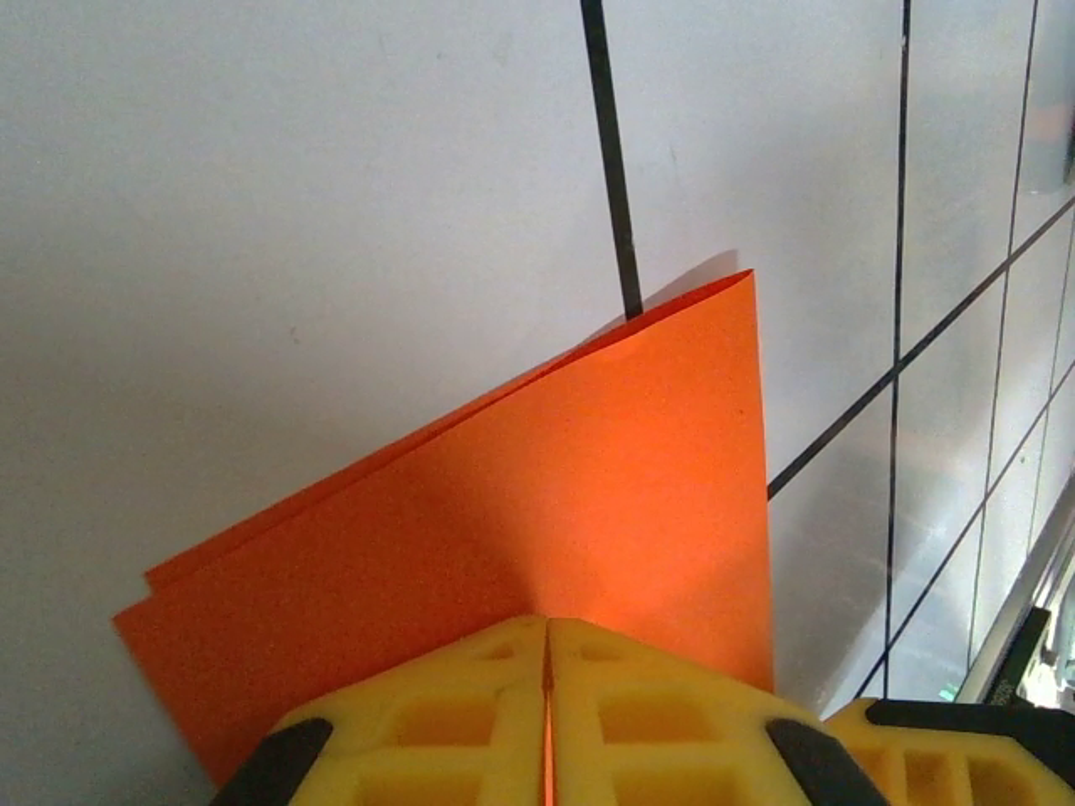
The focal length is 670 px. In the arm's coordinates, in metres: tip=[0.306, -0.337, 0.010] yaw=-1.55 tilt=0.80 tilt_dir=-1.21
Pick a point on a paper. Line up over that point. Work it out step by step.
Paper: pixel (595, 491)
Where the gripper would land: (534, 643)
Offset right in the picture ≈ 0.011 m
Offset up in the picture ≈ 0.020 m
Picture right, in the arm's axes = (cos(yaw), sin(yaw)) = (cos(-1.55), sin(-1.55)) = (0.021, -1.000)
Picture up, in the arm's axes = (-sin(yaw), cos(yaw)) = (1.000, 0.021)
Move = offset right × picture right + offset up × picture up = 0.011 × (0.021, -1.000) + 0.020 × (1.000, 0.021) = (0.020, -0.011) m
Target = tip + move = (0.306, -0.337) + (0.020, -0.011) = (0.326, -0.348) m
Distance to move = √(0.020² + (-0.011)²) = 0.023 m
Already lined up (within 0.02 m)? 0.023 ≥ 0.02, so no
